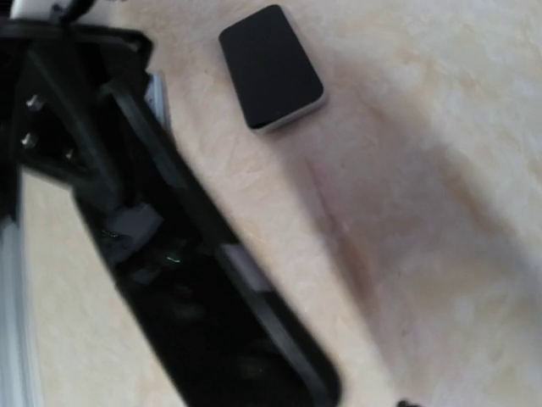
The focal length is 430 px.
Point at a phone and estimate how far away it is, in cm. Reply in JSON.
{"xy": [279, 88], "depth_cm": 35.3}
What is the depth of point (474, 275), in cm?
24.7
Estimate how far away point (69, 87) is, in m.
0.166
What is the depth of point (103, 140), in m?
0.164
